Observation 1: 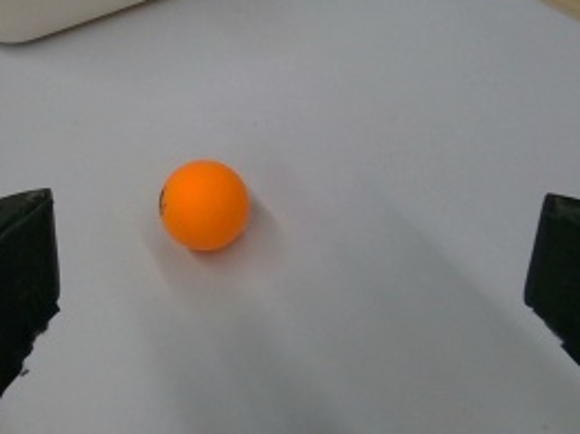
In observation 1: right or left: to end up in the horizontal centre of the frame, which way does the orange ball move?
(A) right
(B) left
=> (A)
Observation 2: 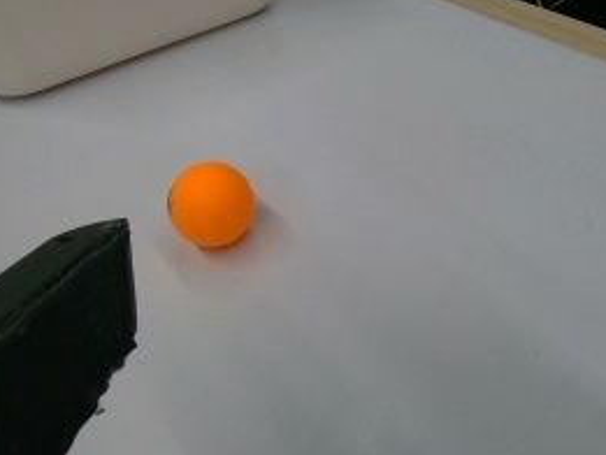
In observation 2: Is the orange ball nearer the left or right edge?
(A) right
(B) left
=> (B)
